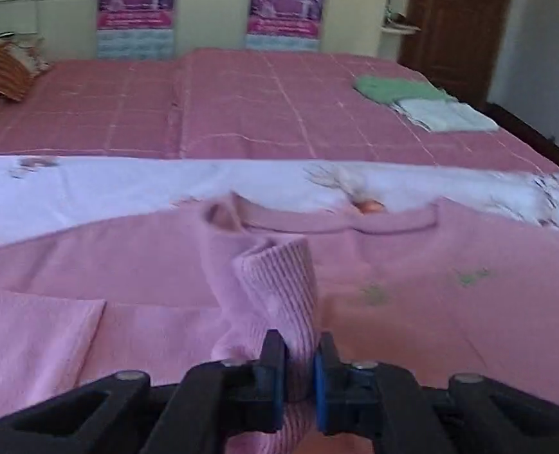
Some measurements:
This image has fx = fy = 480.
Q1. Depth of the spot at x=542, y=85 from the viewer in feet? Round it. Just the number.
A1. 9

Q2. Can you tell how far the spot at x=257, y=45 is from the camera in feet? Round it. Just the number.
A2. 7

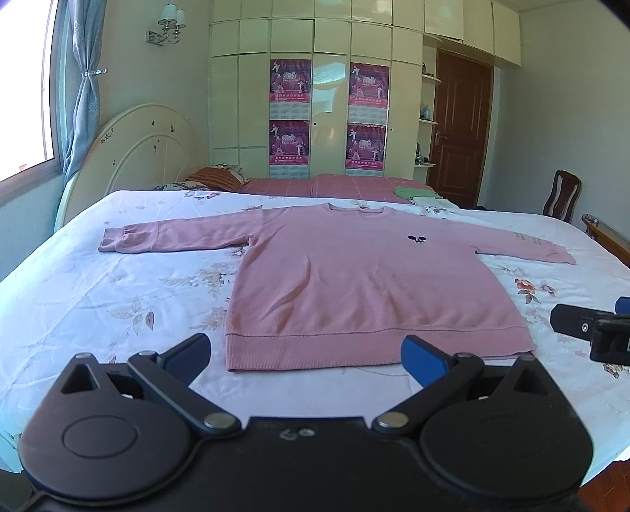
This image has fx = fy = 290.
Q3. Depth of the spot at x=256, y=111 from the viewer in feet? Round it. Just the number.
A3. 8

Q4. Can you tell how far the spot at x=349, y=59 is from the camera in feet? Round it. Just the number.
A4. 7

